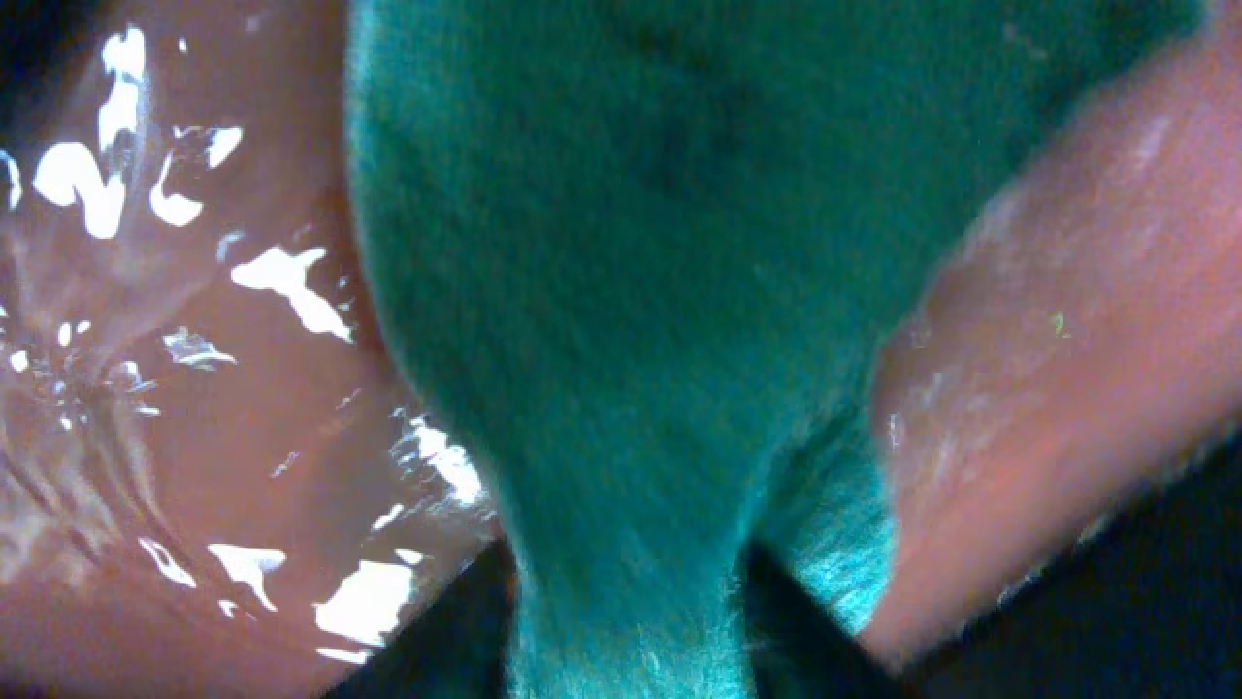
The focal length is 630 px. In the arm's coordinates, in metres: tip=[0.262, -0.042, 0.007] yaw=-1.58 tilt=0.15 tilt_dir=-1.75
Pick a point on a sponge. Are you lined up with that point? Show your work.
Sponge: pixel (641, 292)
Where the gripper would land: (605, 502)
Error right in the image ≈ 0.004 m
Error up in the image ≈ 0.043 m
Image right, in the arm's axes = (cos(yaw), sin(yaw)) = (cos(-1.58), sin(-1.58)) = (-0.009, -1.000)
Image up, in the arm's axes = (-sin(yaw), cos(yaw)) = (1.000, -0.009)
Move = error right * image right + error up * image up = 0.004 * (-0.009, -1.000) + 0.043 * (1.000, -0.009) = (0.043, -0.004) m
Goal = tip + move = (0.262, -0.042) + (0.043, -0.004) = (0.305, -0.046) m
Distance to move = sqrt(0.043^2 + (-0.004)^2) = 0.043 m
Lined up (within 0.02 m)? 0.043 >= 0.02, so no
